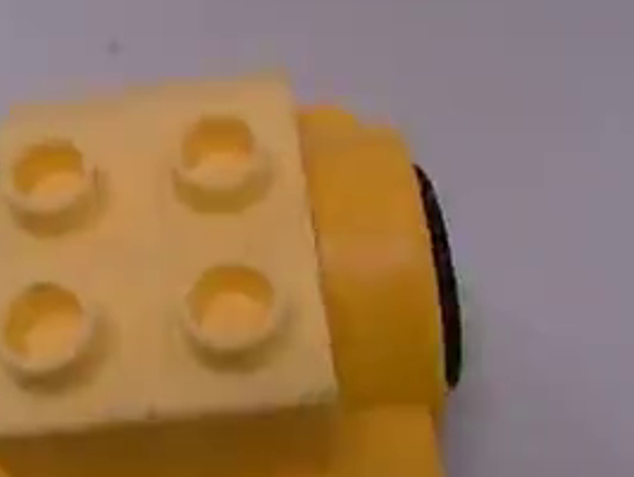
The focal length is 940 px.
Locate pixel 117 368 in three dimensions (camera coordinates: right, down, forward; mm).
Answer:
(-17, 11, 79)

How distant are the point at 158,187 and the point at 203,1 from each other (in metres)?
0.077

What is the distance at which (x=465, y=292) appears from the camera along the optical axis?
12.6 centimetres

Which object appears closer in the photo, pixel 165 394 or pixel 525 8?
pixel 165 394

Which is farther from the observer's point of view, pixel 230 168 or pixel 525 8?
pixel 525 8

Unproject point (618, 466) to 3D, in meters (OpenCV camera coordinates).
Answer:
(0.034, 0.026, 0.112)

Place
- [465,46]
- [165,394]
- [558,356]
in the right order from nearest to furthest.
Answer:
1. [165,394]
2. [558,356]
3. [465,46]

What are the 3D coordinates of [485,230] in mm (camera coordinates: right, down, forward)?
(22, -1, 130)

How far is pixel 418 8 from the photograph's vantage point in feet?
0.503

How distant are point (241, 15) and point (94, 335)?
89 millimetres

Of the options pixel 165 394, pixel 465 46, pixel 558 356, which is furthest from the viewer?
pixel 465 46

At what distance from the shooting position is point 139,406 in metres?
0.078

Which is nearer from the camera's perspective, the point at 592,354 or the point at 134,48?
the point at 592,354

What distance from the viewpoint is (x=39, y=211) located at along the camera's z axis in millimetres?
85

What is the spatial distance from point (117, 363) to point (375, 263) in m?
0.028

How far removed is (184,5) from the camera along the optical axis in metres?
0.157

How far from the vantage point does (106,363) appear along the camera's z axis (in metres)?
0.080

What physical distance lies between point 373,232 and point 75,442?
0.035 metres

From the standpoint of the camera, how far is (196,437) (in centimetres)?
8.1

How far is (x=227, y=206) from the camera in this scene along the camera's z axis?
0.087 meters

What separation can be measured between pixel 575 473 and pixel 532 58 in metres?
0.064

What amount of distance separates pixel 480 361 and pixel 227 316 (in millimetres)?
48

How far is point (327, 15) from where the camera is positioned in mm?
154
